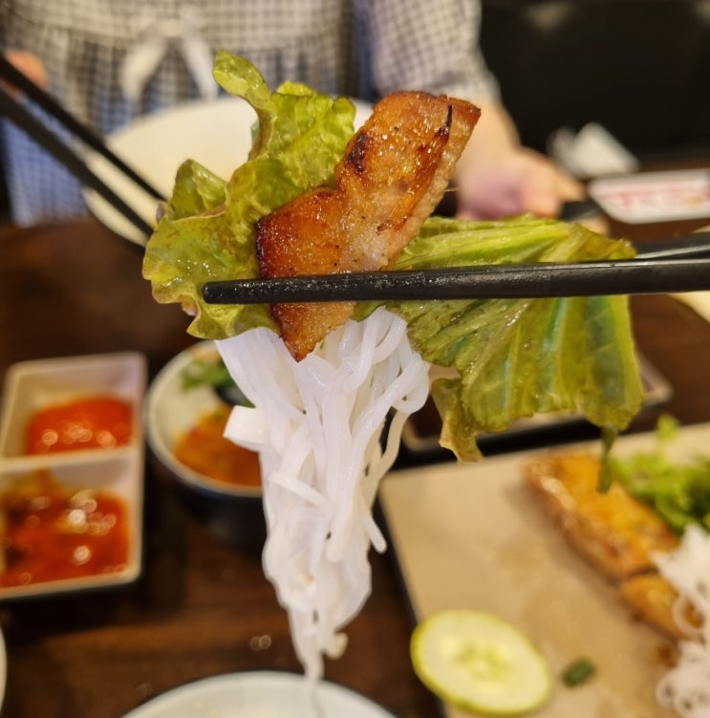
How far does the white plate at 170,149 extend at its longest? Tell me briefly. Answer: Roughly 16.8 cm.
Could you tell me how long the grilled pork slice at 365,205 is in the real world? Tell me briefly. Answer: Looks like 8.2 cm.
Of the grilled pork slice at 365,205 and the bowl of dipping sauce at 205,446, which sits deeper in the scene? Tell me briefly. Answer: I think the bowl of dipping sauce.
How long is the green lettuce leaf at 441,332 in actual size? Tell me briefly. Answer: It comes to about 15.7 cm.
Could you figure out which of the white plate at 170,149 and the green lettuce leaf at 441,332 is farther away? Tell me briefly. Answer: the white plate
